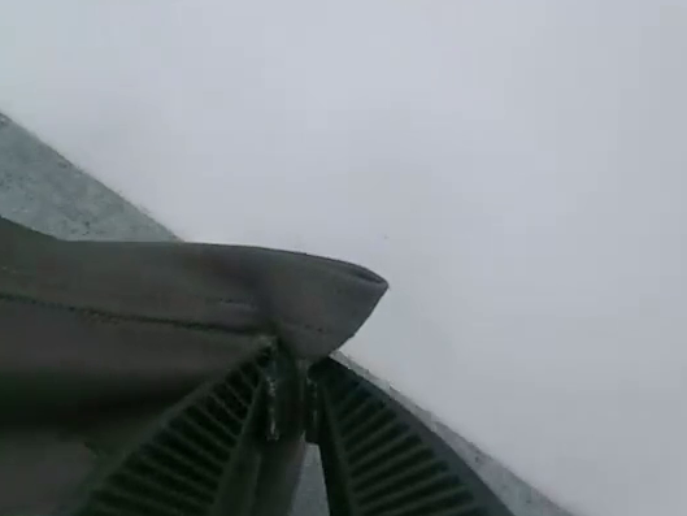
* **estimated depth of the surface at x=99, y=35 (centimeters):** 45
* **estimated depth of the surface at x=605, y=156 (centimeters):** 41
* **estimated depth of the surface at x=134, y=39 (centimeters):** 44
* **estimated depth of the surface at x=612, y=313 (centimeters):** 48
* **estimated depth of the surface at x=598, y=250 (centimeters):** 45
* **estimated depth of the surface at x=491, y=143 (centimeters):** 42
